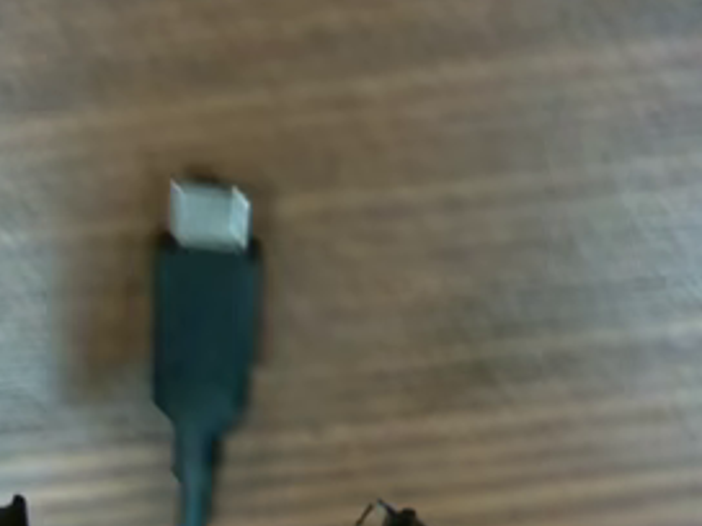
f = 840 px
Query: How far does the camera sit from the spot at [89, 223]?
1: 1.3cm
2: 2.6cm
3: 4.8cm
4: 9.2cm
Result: 4: 9.2cm
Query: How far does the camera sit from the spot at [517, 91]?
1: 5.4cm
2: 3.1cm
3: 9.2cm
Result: 3: 9.2cm
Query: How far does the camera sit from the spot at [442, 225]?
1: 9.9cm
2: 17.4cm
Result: 1: 9.9cm
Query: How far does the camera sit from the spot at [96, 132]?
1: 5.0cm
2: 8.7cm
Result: 2: 8.7cm
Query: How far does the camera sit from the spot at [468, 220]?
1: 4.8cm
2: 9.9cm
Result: 2: 9.9cm
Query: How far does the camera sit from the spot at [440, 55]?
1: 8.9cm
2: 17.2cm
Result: 1: 8.9cm
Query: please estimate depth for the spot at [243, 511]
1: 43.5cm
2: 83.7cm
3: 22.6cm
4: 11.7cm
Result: 4: 11.7cm
